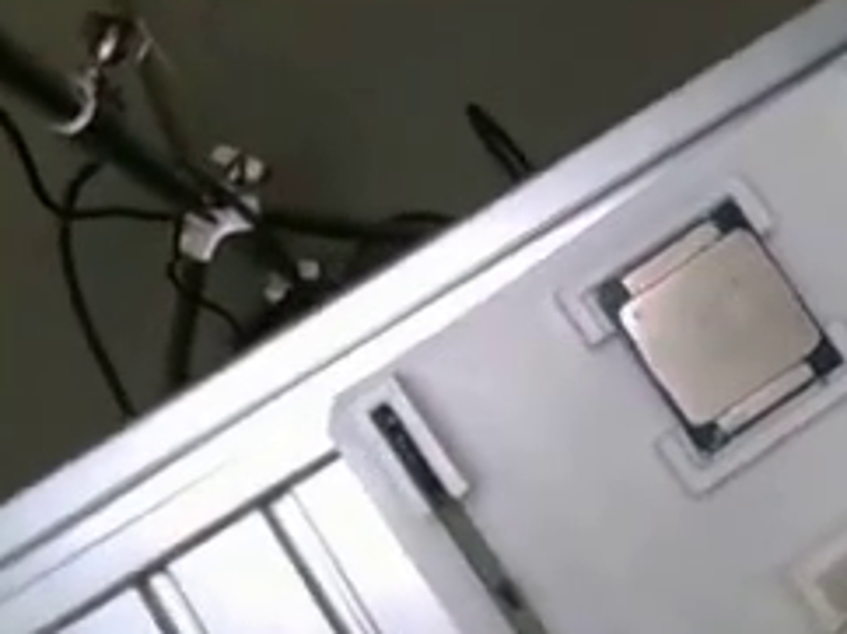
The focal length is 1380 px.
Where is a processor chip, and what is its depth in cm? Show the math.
Location: (722, 338)
Edge pixels: (665, 247), (772, 407)
Size in the image = √((772 − 665)² + (407 − 247)²) = 192 px
Physical size ≈ 5.0 cm
Distance = focal length × physical size / size in the image = 1380 × 5.0 / 192 = 35.9 cm
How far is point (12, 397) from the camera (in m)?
1.226
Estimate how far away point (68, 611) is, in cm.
36.9
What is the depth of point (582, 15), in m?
1.260
